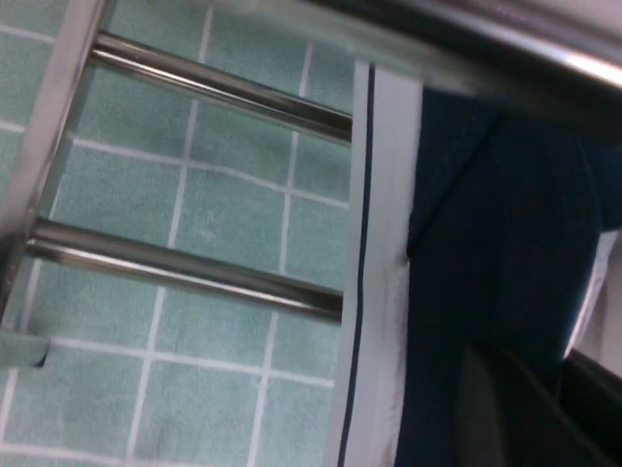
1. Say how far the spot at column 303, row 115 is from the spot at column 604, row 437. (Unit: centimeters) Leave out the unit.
14.8
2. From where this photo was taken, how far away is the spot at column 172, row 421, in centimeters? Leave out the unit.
22.6
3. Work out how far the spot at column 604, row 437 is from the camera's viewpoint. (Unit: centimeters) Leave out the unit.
8.9
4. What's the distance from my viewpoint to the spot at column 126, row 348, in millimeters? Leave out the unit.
227
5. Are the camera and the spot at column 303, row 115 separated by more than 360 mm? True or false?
false
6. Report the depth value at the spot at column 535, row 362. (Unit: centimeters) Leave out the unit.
10.7
